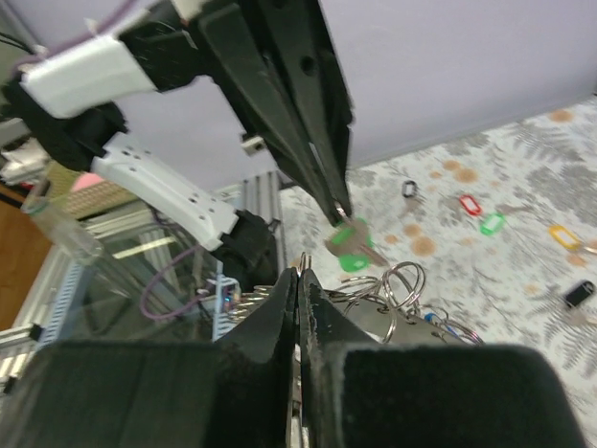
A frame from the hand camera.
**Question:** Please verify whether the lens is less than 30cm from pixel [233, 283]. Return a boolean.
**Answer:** False

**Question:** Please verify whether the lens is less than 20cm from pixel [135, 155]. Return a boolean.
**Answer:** False

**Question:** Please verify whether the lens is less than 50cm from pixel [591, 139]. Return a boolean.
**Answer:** False

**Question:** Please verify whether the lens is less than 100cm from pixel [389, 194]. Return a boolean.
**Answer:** True

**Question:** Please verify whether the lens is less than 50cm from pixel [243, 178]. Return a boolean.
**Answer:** False

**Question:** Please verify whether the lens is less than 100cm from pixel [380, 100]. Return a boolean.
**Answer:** True

